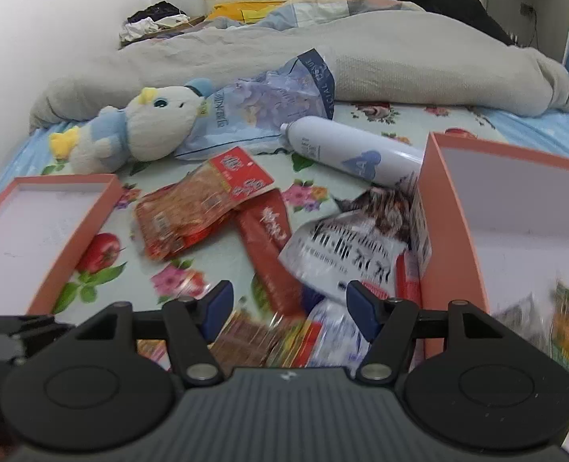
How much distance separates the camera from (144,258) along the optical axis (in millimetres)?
304

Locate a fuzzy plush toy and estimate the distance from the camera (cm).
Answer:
(137, 128), 36.3 cm

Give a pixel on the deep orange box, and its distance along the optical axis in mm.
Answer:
(451, 224), 176 mm

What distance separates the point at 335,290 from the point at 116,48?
1.933 metres

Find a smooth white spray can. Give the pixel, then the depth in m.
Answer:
[348,154], 0.345 m

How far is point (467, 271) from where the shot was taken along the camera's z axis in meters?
0.142

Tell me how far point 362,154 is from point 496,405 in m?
0.327

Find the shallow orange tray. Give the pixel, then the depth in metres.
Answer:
[85,224], 0.307 metres

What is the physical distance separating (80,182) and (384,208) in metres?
0.438

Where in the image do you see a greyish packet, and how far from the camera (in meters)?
(525, 315), 0.190 meters

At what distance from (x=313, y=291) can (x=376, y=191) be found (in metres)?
0.126

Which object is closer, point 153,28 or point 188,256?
point 188,256

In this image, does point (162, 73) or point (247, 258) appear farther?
point (162, 73)

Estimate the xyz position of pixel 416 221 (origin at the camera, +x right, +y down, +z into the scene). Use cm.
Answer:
(13.0, -0.8, 27.3)

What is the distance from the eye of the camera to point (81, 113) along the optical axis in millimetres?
574

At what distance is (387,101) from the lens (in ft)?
1.698

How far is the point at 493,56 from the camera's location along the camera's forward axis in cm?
50.1

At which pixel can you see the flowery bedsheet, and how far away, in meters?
[221,260], 0.300 meters

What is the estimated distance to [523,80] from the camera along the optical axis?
1.505 feet

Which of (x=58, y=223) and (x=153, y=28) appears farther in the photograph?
(x=153, y=28)

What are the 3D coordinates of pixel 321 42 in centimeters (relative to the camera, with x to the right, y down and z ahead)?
(8.3, -42.4, 56.7)

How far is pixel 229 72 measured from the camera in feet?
1.629

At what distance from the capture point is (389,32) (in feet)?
1.924
